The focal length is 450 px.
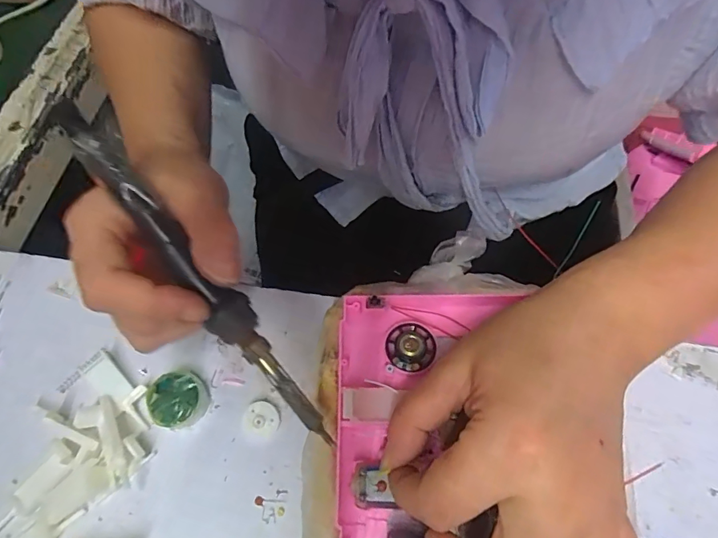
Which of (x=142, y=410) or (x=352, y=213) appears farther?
(x=352, y=213)

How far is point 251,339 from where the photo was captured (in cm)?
20.0

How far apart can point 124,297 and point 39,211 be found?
28.1cm

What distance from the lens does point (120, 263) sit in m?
0.18

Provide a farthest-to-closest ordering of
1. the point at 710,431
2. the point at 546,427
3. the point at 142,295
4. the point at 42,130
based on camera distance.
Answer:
1. the point at 42,130
2. the point at 710,431
3. the point at 142,295
4. the point at 546,427

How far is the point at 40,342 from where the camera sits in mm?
298

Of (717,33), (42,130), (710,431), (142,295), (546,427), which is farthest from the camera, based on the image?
(42,130)

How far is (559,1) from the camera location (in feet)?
0.63

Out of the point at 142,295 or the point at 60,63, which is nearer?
the point at 142,295

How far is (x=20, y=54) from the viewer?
45.0 cm

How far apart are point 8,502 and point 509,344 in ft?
0.96

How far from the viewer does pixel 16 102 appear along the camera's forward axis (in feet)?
1.26

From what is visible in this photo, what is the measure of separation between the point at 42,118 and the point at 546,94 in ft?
1.32

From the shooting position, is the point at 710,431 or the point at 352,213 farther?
the point at 352,213

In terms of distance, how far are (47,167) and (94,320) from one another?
176 mm

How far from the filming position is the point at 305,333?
299 mm

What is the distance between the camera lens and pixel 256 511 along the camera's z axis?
251mm

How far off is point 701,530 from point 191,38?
46.0 cm

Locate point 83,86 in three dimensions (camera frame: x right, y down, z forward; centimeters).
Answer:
(-26.1, -17.3, 41.5)

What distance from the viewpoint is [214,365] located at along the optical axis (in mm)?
290

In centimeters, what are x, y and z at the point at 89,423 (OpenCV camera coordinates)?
(-16.2, 9.3, 26.4)

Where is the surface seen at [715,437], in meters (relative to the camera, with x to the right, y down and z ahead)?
(0.210, 0.099, 0.269)

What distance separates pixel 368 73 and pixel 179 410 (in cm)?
21.4
